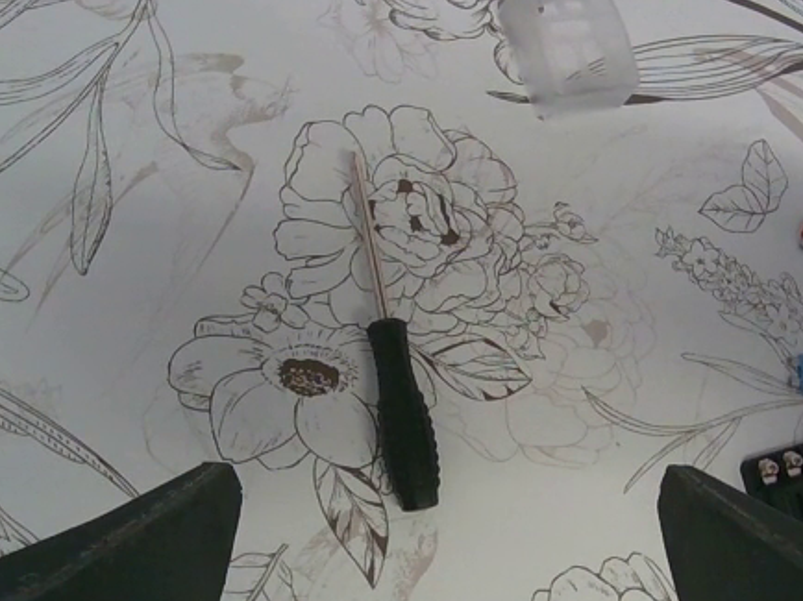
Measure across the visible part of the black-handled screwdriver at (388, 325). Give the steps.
Real span ≈ 14.9 cm
Endpoints: (360, 153), (419, 509)
Span in pixels = √((419 − 360)² + (509 − 153)²) = 361 px
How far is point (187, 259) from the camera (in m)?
0.272
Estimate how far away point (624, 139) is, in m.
0.350
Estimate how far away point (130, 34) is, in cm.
28.2
